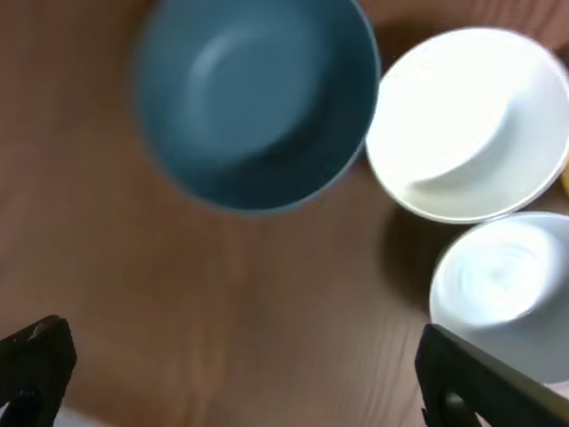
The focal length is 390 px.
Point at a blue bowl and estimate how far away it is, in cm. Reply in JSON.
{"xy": [260, 67], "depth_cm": 30.3}
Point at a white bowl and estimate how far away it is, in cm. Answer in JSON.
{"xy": [473, 129], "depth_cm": 27.3}
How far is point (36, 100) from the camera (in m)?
0.358
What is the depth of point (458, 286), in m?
0.290
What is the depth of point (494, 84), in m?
0.261
